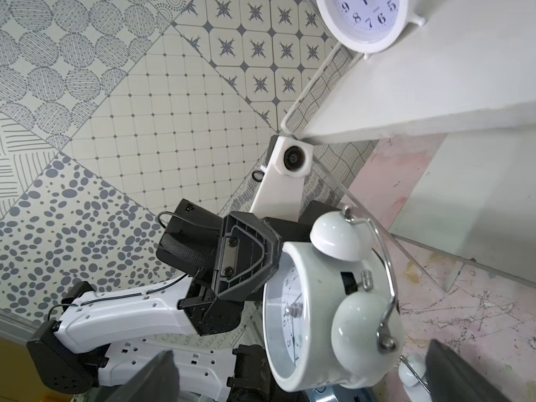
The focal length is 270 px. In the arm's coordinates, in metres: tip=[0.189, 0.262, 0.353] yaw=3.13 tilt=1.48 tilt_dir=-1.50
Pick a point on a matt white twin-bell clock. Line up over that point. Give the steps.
Matt white twin-bell clock: at (369, 4)
Going straight down, the gripper lands at: (323, 375)
Gap right in the picture ≈ 0.111 m
Gap up in the picture ≈ 0.233 m
Picture right, in the arm's axes = (cos(yaw), sin(yaw)) = (cos(3.13), sin(3.13)) = (-1.000, 0.012)
Picture up, in the arm's axes = (-sin(yaw), cos(yaw)) = (-0.012, -1.000)
Move = gap right × picture right + gap up × picture up = 0.111 × (-1.000, 0.012) + 0.233 × (-0.012, -1.000) = (-0.114, -0.232) m
Goal = tip + move = (0.189, 0.262) + (-0.114, -0.232) = (0.075, 0.030) m
Length of the move = √((-0.114)² + (-0.232)²) = 0.258 m
Lined up before moving (within 0.02 m)? 0.258 ≥ 0.02, so no
